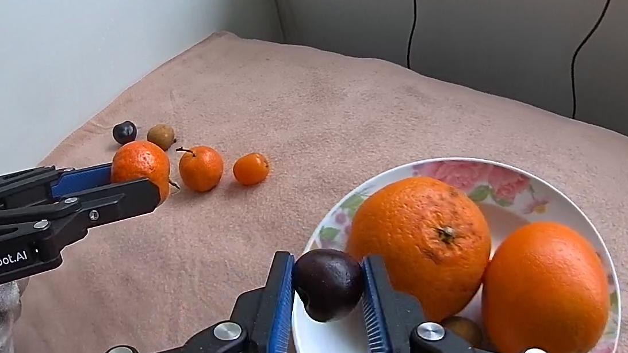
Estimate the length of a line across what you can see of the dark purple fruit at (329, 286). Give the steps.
Real size ~ 2.4 cm
Endpoints: (319, 249), (339, 318)
Size in the image = sqrt((339 - 319)**2 + (318 - 249)**2) = 72 px
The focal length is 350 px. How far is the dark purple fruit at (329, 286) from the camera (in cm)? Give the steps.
Depth = focal length * real size / size in the image = 350 * 2.4 / 72 = 11.7 cm
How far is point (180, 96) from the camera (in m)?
0.392
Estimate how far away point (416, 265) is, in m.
0.145
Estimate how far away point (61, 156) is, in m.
0.350
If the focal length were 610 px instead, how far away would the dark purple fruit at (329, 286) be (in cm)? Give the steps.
Depth = focal length * real size / size in the image = 610 * 2.4 / 72 = 20.3 cm
